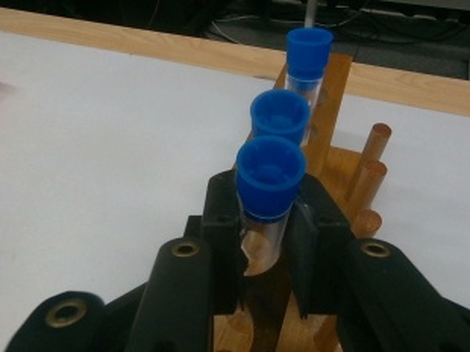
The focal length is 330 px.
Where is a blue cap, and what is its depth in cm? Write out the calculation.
Pixel: (270, 173)
Edge pixels: (237, 179), (300, 179)
Size in pixels = 300 − 237 = 63 px
True size ≈ 1.2 cm
Distance = focal length × true size ÷ size in pixels = 330 × 1.2 ÷ 63 = 6.3 cm
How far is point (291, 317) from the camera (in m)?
0.16
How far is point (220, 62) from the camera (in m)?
0.39
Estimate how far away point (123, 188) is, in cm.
24.0
